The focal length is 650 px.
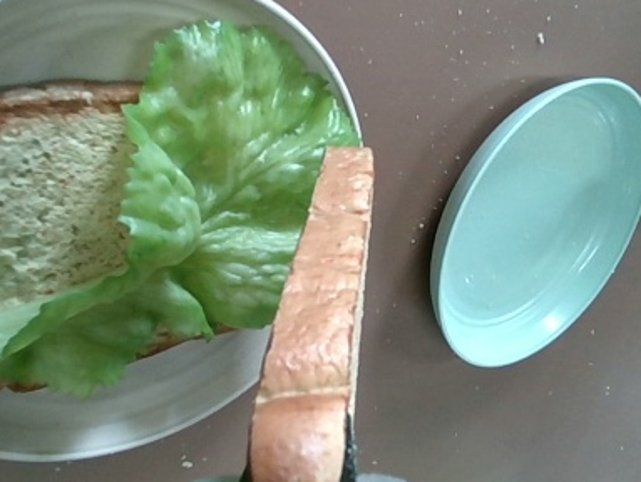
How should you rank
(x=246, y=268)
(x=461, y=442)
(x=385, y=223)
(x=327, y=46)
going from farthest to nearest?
1. (x=461, y=442)
2. (x=385, y=223)
3. (x=327, y=46)
4. (x=246, y=268)

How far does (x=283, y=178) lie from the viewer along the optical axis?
0.26m

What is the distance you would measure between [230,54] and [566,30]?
236mm

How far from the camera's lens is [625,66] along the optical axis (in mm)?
423

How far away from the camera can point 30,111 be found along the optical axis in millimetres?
208

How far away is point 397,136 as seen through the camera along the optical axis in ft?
1.10

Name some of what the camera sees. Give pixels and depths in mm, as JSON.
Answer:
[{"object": "ruffled lettuce leaf", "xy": [225, 163], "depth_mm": 246}, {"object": "held bread slice", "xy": [317, 317], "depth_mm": 145}]

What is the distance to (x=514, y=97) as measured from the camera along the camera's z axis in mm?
374

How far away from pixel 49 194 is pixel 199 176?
0.170ft

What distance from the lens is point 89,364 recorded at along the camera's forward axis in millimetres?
245

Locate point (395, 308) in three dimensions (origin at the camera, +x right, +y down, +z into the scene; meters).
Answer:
(0.046, 0.041, 0.398)

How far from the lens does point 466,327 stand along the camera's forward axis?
1.401 feet

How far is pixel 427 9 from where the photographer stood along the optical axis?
308mm

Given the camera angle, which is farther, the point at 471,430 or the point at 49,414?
the point at 471,430

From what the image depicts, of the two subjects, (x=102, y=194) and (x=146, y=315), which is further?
(x=146, y=315)

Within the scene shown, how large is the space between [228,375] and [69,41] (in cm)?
17.2

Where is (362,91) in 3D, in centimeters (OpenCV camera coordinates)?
(2.0, -7.2, 30.8)

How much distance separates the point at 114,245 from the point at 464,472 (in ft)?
1.34
